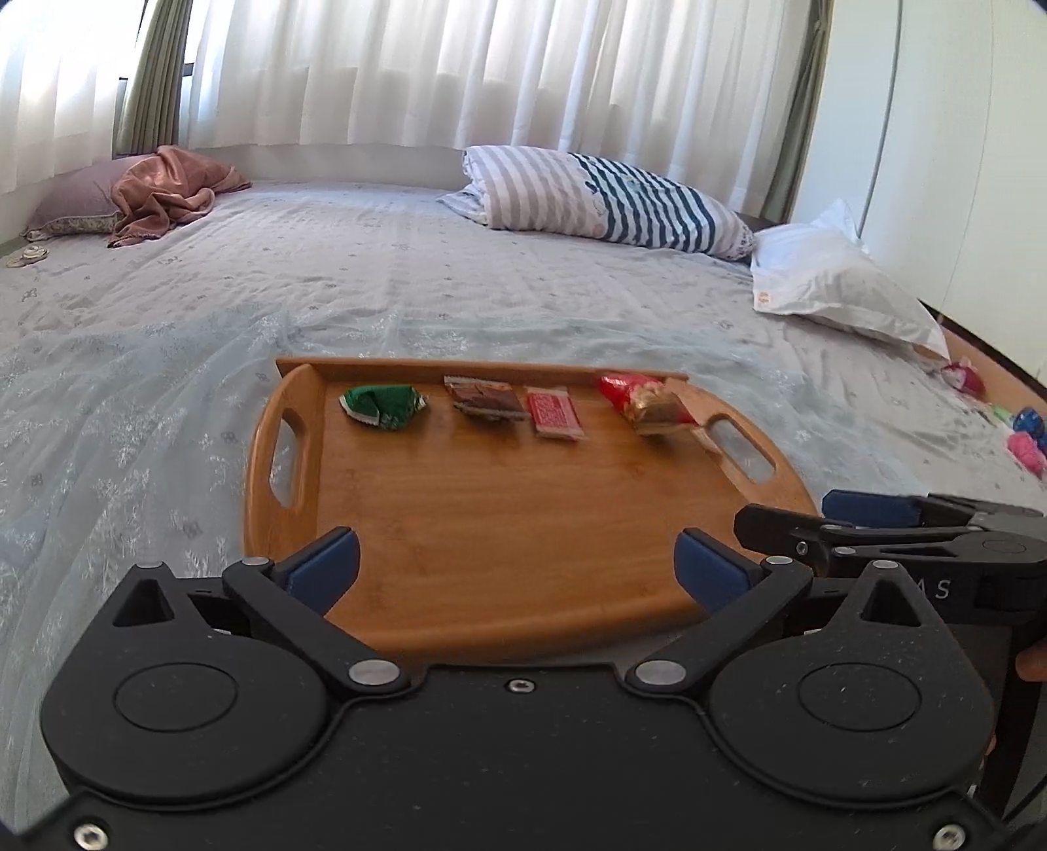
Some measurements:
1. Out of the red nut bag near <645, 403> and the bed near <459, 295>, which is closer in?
red nut bag
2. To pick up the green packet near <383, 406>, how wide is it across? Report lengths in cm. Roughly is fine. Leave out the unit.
3
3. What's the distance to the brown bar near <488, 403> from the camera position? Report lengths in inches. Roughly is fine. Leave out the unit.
14
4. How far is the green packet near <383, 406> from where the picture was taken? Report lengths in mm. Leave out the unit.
319
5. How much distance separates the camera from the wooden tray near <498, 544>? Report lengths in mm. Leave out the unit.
260
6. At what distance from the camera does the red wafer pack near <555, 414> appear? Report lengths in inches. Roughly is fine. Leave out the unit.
15
